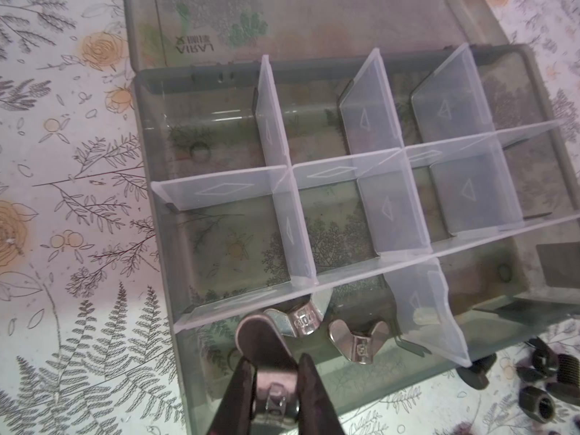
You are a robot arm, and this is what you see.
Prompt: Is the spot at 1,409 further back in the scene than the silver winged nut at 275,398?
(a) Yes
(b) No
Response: a

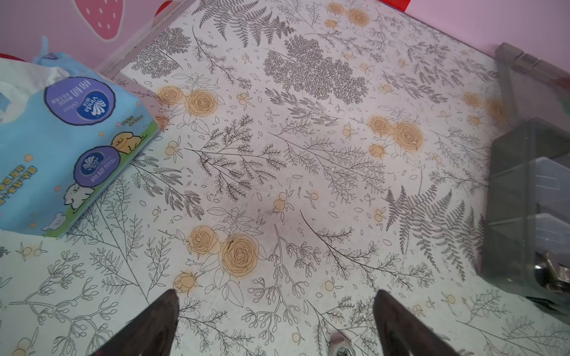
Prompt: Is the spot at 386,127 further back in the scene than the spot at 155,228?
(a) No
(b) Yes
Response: b

